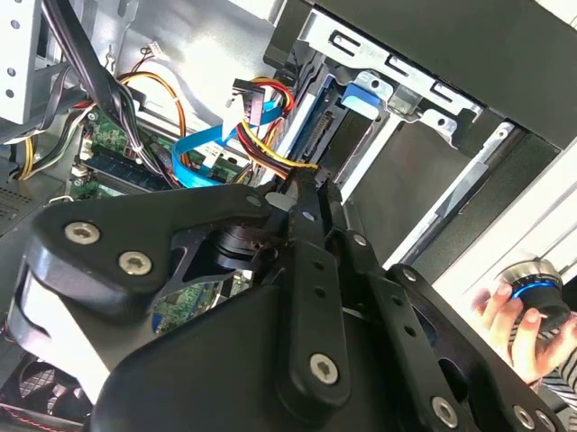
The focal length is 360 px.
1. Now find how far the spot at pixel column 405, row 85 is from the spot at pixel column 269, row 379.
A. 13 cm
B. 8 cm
A
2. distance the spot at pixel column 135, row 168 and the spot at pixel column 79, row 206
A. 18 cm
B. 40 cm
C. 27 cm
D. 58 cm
C
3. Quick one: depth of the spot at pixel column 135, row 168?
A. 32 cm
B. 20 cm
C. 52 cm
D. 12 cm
A
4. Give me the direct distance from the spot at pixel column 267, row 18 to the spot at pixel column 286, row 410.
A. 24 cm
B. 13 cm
B
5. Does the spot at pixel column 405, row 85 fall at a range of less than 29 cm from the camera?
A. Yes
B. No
A
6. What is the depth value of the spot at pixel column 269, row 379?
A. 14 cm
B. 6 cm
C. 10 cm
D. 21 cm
B
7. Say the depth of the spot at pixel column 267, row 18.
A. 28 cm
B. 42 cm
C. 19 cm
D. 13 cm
D
